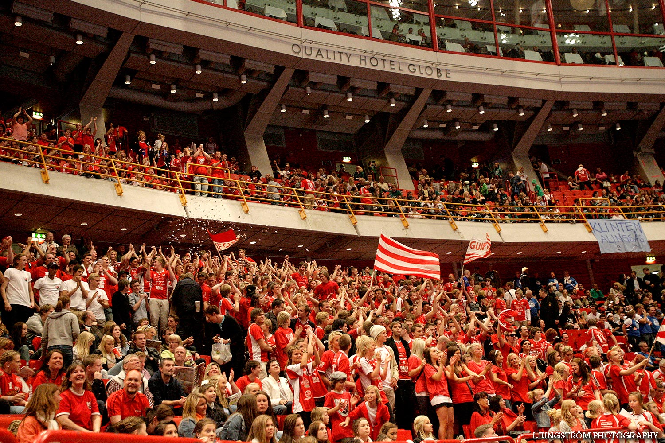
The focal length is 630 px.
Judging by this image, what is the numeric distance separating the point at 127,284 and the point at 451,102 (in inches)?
700

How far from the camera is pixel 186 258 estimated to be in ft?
41.2

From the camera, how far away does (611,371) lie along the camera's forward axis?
9844 millimetres

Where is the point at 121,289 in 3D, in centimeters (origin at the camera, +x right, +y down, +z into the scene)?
(-331, 108, 984)

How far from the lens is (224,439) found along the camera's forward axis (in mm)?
5859

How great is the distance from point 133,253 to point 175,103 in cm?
1229

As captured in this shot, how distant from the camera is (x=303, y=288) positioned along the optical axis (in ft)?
39.5

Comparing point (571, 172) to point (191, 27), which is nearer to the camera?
point (191, 27)

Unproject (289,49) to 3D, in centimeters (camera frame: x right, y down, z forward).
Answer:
(-141, -566, 2061)

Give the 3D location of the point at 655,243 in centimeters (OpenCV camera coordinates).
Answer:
(1218, 84, 2361)

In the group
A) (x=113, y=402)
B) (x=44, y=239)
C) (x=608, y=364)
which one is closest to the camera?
(x=113, y=402)

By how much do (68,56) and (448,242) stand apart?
13.5 metres

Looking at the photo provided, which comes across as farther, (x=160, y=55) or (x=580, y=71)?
(x=580, y=71)

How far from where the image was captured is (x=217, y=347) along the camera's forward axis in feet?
28.6

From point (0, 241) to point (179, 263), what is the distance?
652 cm

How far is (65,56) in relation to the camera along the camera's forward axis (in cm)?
1945

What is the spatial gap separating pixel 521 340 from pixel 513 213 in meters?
11.3

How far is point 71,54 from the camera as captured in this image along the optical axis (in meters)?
19.3

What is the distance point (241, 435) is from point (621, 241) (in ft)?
66.0

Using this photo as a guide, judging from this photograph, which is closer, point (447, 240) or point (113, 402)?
point (113, 402)

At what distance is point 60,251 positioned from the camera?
37.8 feet

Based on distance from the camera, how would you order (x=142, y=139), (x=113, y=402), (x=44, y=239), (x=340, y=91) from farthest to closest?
1. (x=340, y=91)
2. (x=142, y=139)
3. (x=44, y=239)
4. (x=113, y=402)

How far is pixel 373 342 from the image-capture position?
26.1ft
